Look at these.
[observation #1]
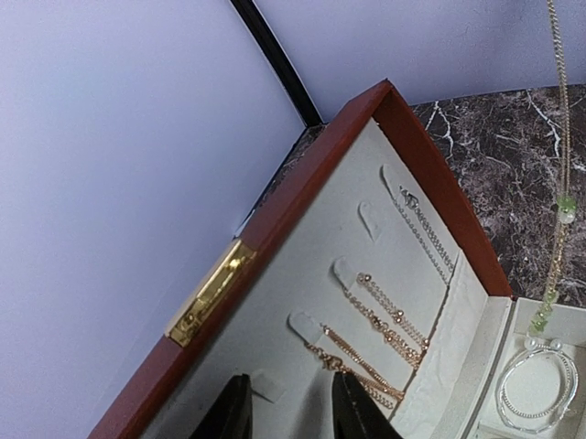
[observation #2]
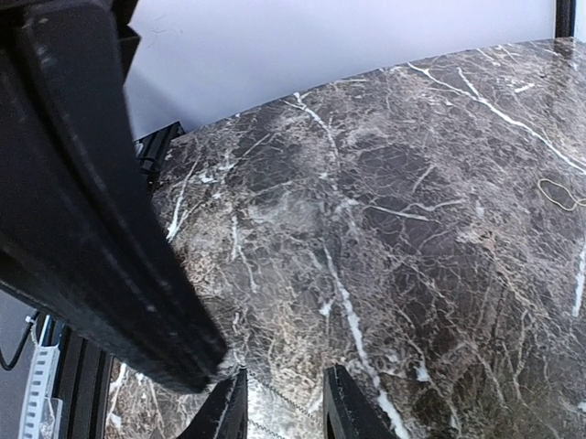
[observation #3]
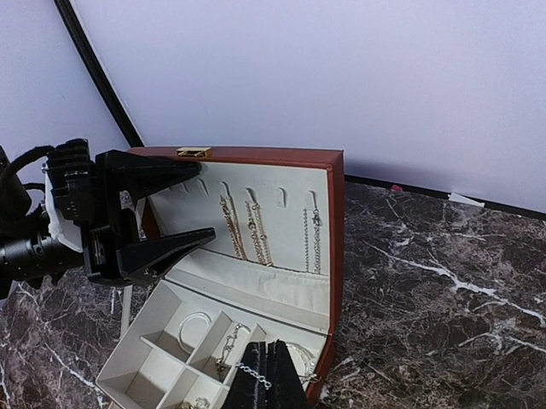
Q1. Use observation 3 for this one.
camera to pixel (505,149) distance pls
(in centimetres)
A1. 31.7

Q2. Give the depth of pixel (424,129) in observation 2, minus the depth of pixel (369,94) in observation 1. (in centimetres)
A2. 14.3

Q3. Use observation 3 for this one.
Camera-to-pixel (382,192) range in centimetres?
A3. 44.7

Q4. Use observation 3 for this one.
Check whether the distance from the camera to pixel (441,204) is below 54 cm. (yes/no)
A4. yes

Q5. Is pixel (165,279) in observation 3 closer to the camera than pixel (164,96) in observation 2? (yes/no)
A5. yes

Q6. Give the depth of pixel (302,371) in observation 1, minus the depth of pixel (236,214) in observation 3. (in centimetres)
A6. -15.7

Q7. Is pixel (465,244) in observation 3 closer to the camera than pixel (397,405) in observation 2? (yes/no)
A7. no

